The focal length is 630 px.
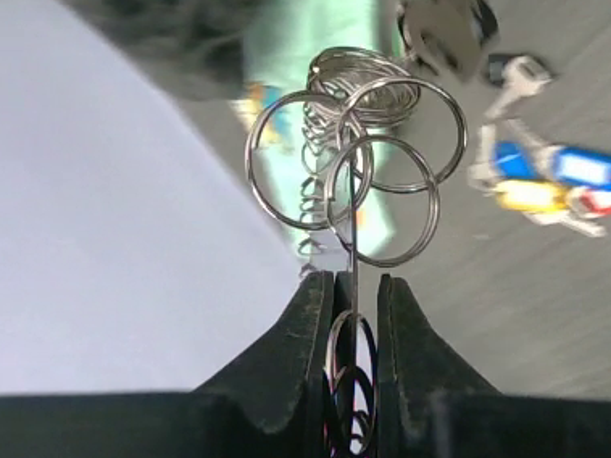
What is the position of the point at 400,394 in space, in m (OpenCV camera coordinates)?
(0.012, 0.020, 0.077)

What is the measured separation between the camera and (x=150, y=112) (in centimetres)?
74.4

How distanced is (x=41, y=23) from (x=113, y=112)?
13.5 cm

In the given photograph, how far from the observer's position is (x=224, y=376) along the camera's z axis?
0.286ft

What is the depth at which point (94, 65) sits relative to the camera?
2.434ft

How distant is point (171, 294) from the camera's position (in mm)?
665

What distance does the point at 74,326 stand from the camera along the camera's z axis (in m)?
0.616

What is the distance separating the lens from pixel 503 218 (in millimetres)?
461

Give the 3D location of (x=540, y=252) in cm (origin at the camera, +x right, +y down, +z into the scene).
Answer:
(17.3, 1.7, 45.3)

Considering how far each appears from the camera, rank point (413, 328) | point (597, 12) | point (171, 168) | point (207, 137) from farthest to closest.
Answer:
point (171, 168)
point (207, 137)
point (597, 12)
point (413, 328)

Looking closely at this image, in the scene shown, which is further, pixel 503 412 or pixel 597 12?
pixel 597 12

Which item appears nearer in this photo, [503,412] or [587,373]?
[503,412]

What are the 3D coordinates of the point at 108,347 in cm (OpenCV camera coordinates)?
(-18.6, 11.2, 62.1)

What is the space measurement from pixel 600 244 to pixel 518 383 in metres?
0.176

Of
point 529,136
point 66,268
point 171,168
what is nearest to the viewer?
point 529,136

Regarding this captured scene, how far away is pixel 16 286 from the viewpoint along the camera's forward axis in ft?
2.006

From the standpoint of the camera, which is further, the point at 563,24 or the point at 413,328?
the point at 563,24

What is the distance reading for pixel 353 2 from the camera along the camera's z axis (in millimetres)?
437

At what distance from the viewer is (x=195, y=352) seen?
0.651m

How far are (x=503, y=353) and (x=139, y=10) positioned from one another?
0.389 m

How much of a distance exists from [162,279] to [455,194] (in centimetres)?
33.1

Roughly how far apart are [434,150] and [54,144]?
0.418 m

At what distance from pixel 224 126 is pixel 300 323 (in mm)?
559
